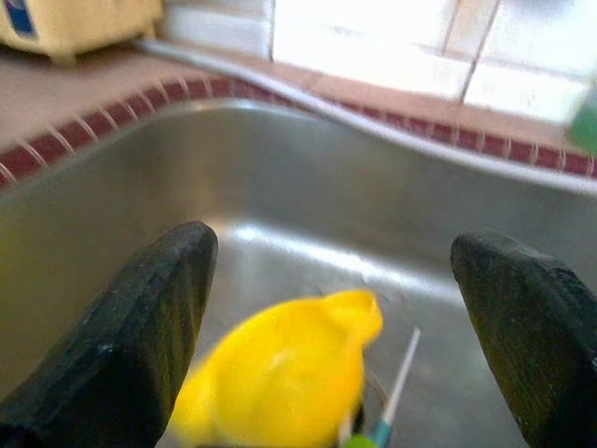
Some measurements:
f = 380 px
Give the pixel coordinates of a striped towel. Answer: This image doesn't seem to have a striped towel in it.
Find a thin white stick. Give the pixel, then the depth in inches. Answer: 399,378, 11.2 inches
